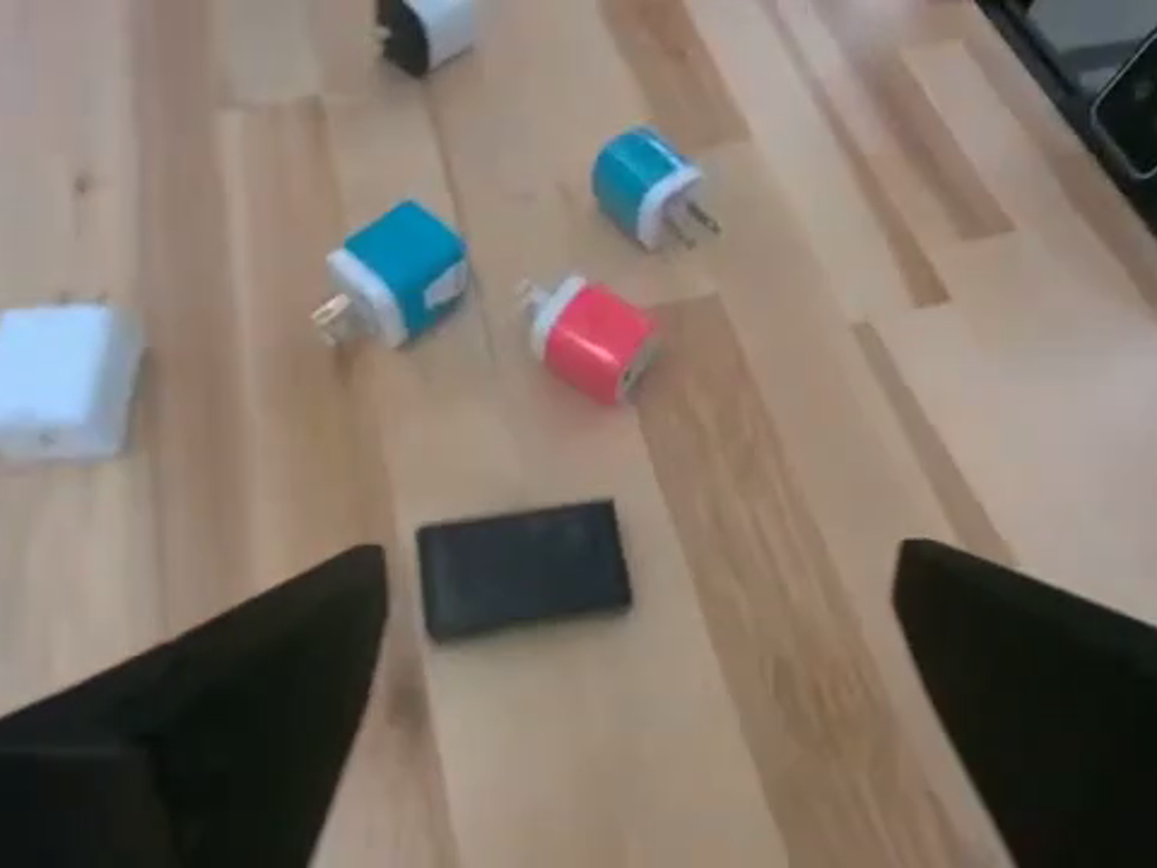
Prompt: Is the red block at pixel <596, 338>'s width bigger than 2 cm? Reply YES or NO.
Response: YES.

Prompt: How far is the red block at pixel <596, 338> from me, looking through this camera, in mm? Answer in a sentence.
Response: The depth of the red block at pixel <596, 338> is 257 mm.

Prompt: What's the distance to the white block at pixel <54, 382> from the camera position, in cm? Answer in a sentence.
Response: Measured from the camera, the white block at pixel <54, 382> is 24.8 cm away.

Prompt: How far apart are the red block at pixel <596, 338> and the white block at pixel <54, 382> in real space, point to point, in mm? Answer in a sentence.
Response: The actual distance between the red block at pixel <596, 338> and the white block at pixel <54, 382> is close to 175 mm.

